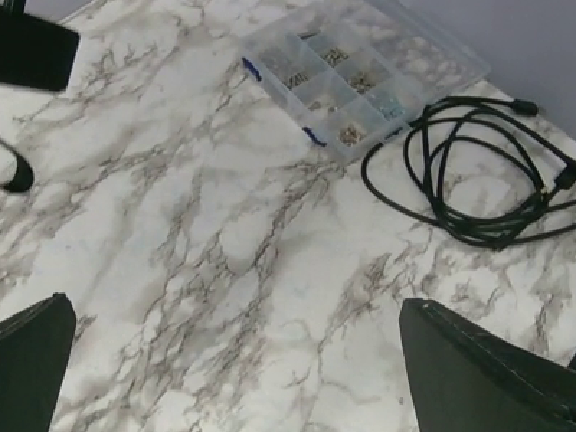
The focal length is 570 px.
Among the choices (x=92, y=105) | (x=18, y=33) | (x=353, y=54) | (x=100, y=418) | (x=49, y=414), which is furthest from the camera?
(x=353, y=54)

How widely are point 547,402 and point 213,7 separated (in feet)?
2.479

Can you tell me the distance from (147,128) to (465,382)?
0.592 metres

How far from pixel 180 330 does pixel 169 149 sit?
0.705ft

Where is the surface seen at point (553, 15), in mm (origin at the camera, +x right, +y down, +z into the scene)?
(314, -237, 687)

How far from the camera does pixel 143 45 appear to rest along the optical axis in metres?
0.712

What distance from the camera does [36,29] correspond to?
18.7 centimetres

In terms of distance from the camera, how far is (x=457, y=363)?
0.109m

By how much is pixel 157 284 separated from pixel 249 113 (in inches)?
9.49

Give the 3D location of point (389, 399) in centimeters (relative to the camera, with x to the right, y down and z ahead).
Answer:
(9.6, 17.3, 52.8)

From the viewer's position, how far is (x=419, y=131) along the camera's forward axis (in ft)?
2.266

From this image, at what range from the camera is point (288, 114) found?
682 millimetres

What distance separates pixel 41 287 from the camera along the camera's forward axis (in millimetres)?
539

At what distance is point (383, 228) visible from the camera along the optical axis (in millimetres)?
620

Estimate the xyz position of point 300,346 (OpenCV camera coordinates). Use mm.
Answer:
(12, 126, 543)

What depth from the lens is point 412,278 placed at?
0.595 m

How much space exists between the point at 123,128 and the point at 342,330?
0.335 m

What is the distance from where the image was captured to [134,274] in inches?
21.97

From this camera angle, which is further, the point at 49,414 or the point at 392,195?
the point at 392,195

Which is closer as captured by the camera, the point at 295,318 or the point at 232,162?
the point at 295,318

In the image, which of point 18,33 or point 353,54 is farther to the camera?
point 353,54

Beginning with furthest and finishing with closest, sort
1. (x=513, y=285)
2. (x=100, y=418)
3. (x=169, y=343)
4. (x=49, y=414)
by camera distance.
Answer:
(x=513, y=285)
(x=169, y=343)
(x=100, y=418)
(x=49, y=414)

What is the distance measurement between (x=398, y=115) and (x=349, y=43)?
0.129 meters
